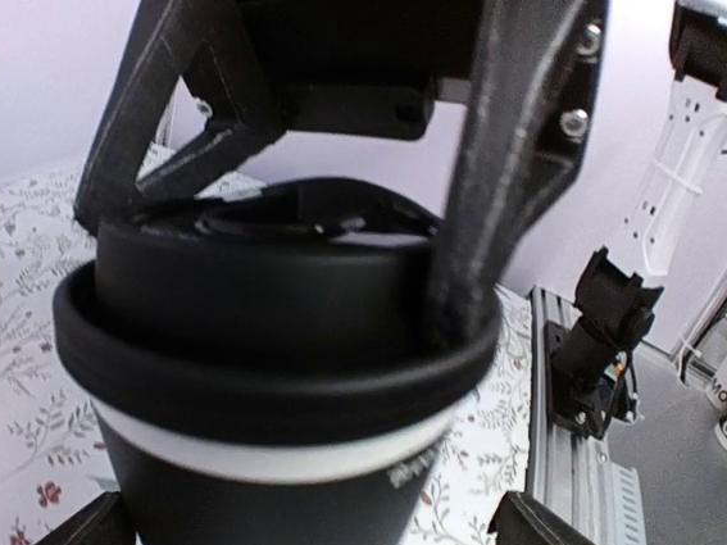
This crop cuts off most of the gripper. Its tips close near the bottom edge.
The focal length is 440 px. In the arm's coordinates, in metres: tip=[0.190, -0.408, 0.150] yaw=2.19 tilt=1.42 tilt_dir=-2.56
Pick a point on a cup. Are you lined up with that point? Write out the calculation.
Cup: pixel (241, 340)
Spot straight below the gripper: (314, 522)
Gap right in the picture ≈ -0.025 m
Gap up in the picture ≈ -0.006 m (measured parallel to the ground, though from here the point appears above the landing spot)
Picture right, in the arm's axes = (cos(yaw), sin(yaw)) = (cos(2.19), sin(2.19)) = (-0.580, 0.814)
Picture up, in the arm's axes = (-sin(yaw), cos(yaw)) = (-0.814, -0.580)
Move = gap right × picture right + gap up × picture up = -0.025 × (-0.580, 0.814) + (-0.006) × (-0.814, -0.580) = (0.019, -0.017) m
Target = tip + move = (0.190, -0.408) + (0.019, -0.017) = (0.209, -0.425) m
Length of the move = √(0.019² + (-0.017)²) = 0.025 m
Lined up (within 0.02 m)? 0.025 ≥ 0.02, so no
